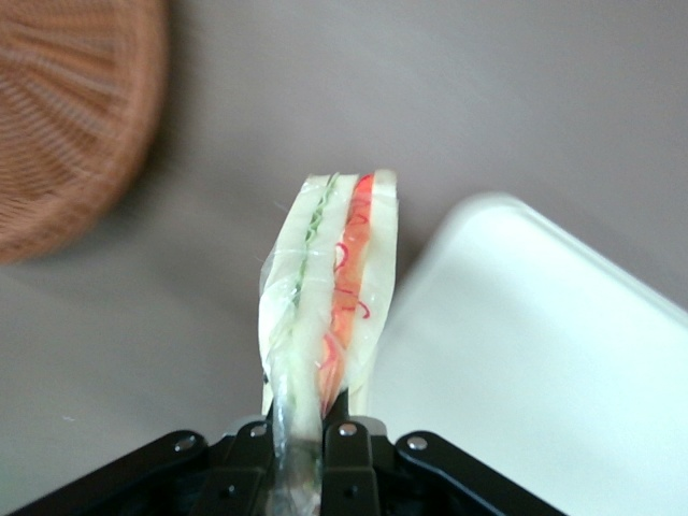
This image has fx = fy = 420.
What depth does the camera see point (241,499) at in cm? No need to be exact. Format: JSON
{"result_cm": 8}
What's the range from the camera to the tray seen at (558,355) in cm? No need to be exact. Format: JSON
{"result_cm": 30}
From the camera, how far is point (31,40) in cm? No need to be exact. Format: JSON
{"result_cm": 27}
depth of point (509,424)
[cm] No need to be exact. Format: JSON
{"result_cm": 32}
What's the range from the camera to point (401,310) in cm? No need to be exact. Format: JSON
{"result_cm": 31}
Who is nearer to the camera, point (127,310) or point (605,123)? Format: JSON
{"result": "point (605,123)"}
Find the depth of point (127,314). [cm] No need to be exact. Format: JSON
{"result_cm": 33}
